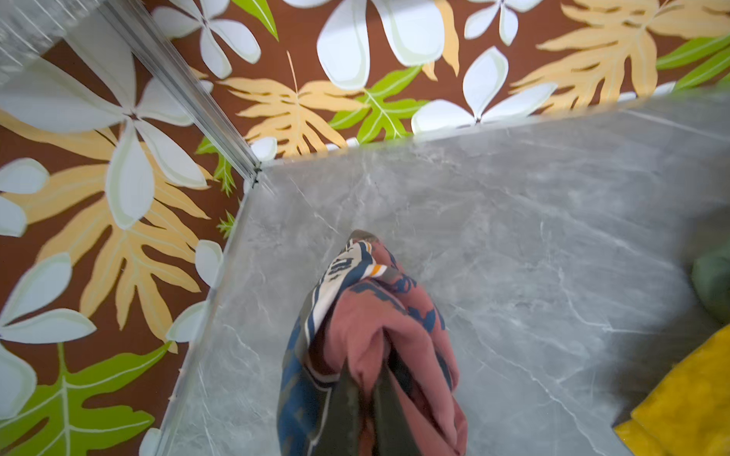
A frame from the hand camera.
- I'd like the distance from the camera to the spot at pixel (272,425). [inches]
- Estimated at 11.9 in.
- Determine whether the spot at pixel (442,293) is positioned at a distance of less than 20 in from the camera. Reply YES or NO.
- YES
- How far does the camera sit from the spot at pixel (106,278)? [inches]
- It's roughly 12.7 in from the lens.
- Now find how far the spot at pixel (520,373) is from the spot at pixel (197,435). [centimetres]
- That's roughly 38.2 cm.
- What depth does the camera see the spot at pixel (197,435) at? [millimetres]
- Its depth is about 318 mm.
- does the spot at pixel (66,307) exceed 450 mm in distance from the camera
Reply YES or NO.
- NO
